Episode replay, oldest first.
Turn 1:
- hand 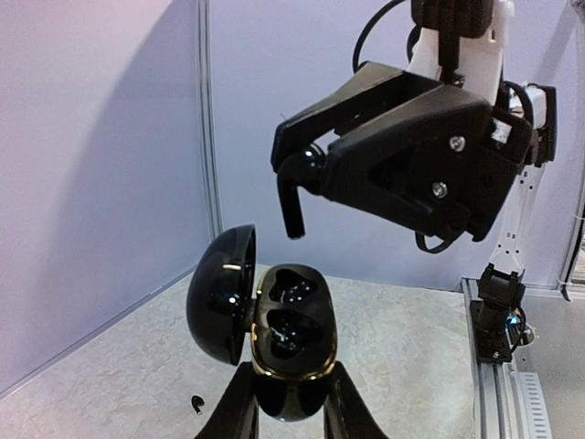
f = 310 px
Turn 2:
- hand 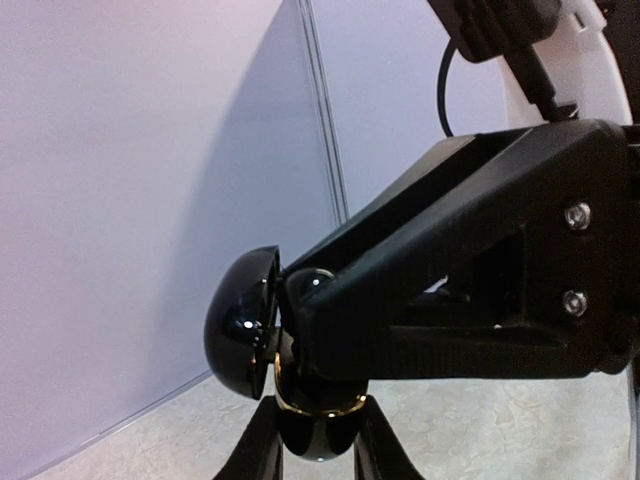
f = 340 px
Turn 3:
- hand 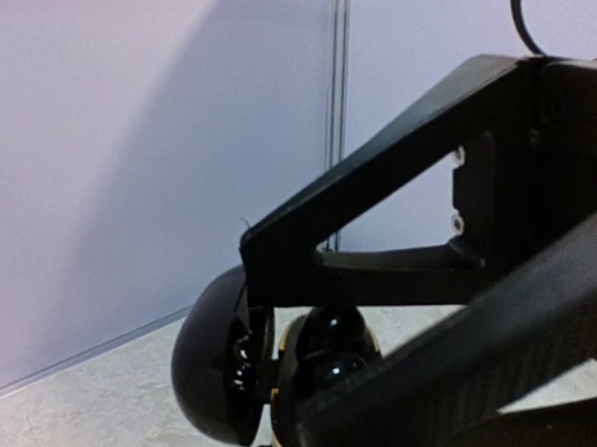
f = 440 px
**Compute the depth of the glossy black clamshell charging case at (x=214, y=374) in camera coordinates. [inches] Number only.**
2.7

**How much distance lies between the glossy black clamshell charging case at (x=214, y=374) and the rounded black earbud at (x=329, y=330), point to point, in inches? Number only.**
1.1

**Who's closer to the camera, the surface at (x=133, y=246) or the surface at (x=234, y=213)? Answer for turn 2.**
surface at (x=133, y=246)

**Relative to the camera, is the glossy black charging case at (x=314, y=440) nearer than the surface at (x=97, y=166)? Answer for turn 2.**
yes

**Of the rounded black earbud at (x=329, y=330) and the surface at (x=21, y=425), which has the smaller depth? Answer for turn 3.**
rounded black earbud at (x=329, y=330)

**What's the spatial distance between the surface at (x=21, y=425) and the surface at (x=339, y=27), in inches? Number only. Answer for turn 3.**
35.3

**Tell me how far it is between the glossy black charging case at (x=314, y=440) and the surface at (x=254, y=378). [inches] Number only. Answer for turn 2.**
1.0

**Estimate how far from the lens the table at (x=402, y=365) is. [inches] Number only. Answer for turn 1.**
18.2

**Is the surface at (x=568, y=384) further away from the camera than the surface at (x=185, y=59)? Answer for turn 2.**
no

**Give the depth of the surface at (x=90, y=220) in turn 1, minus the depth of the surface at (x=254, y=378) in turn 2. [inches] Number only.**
19.7

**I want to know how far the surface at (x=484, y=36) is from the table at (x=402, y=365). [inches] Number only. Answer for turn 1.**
19.7

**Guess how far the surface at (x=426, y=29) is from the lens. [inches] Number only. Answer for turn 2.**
26.0

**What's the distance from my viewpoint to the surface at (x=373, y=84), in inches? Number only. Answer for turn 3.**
33.7

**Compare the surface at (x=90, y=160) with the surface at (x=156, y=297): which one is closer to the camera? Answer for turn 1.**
surface at (x=90, y=160)

